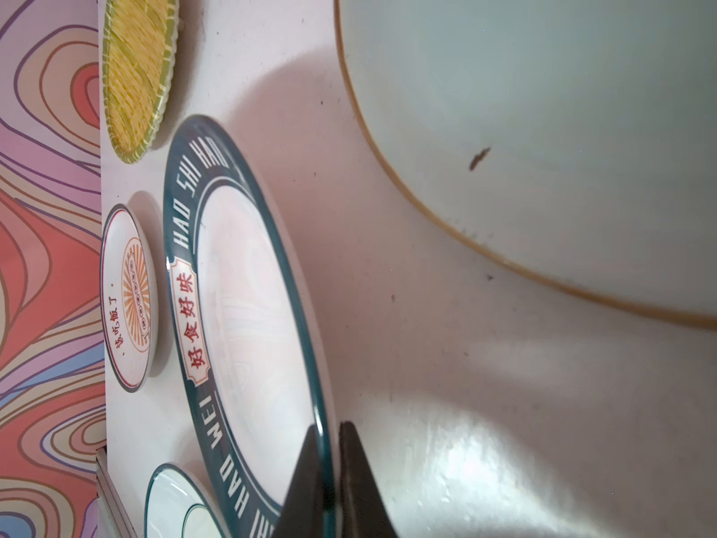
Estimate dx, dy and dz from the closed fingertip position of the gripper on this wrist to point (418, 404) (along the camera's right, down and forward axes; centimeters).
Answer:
(2.7, -0.3, 2.4)

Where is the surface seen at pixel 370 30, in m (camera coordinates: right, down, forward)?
(0.004, -0.075, 0.103)

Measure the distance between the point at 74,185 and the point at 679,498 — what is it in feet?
2.050

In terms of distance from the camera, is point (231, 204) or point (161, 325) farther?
point (161, 325)

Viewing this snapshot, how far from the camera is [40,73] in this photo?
372mm

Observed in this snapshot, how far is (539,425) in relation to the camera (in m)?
0.095

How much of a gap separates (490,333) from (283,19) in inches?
6.63

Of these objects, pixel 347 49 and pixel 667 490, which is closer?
pixel 667 490

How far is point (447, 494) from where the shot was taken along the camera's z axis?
113 millimetres

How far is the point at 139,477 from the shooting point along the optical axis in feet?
1.097

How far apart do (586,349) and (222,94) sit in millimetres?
223

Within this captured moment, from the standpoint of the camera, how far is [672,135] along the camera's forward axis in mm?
75

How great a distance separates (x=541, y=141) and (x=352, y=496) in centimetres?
9.7

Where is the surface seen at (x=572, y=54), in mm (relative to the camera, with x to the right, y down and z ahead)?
(55, -52, 84)

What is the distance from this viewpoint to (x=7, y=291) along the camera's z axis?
0.367m

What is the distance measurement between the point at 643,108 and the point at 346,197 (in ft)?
0.298

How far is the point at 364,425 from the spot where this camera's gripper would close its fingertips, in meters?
0.042

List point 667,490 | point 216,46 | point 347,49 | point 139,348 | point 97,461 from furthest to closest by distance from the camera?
point 97,461, point 139,348, point 216,46, point 347,49, point 667,490

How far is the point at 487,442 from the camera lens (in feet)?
0.343

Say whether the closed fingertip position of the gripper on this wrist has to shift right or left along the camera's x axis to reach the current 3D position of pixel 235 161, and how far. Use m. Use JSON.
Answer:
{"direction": "left", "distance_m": 0.036}

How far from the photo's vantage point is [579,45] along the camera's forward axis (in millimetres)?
83

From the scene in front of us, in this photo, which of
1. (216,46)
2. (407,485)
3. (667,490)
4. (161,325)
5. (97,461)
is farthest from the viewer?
(97,461)

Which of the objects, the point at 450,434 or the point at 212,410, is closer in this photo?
the point at 450,434

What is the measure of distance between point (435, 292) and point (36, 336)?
1.903ft

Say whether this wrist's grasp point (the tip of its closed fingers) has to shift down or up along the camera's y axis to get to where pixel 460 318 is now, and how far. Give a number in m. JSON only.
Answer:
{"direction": "up", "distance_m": 0.035}

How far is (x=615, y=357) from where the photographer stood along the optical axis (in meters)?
0.084

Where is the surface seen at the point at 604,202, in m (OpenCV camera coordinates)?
(0.060, -0.015, 0.080)
